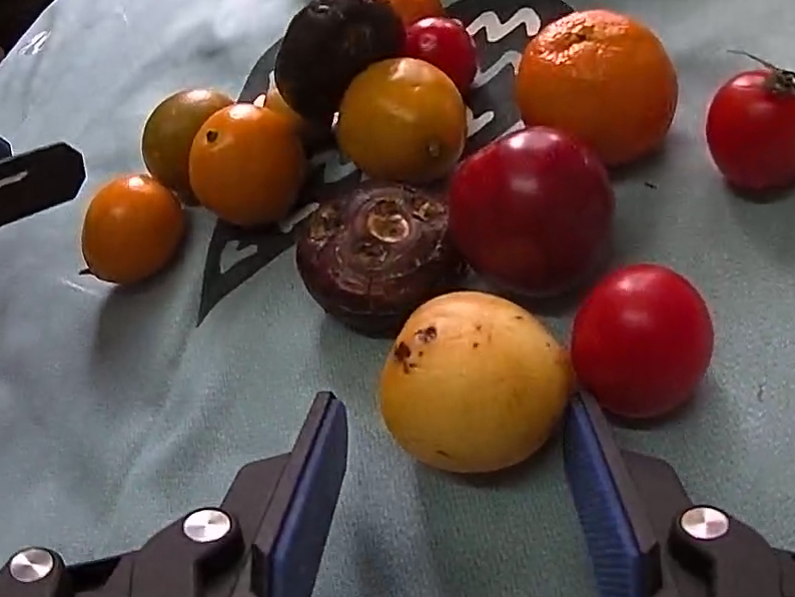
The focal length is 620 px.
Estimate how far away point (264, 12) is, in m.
0.29
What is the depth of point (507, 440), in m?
0.11
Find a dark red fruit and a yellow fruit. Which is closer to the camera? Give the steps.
Dark red fruit: at (530, 209), depth ≈ 13.2 cm
Yellow fruit: at (474, 381), depth ≈ 10.7 cm
Depths: 10.7 < 13.2
Closer: yellow fruit
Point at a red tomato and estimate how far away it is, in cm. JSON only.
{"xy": [641, 340], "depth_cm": 10.9}
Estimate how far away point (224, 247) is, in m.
0.19
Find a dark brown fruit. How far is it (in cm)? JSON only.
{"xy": [381, 258], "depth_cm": 14.7}
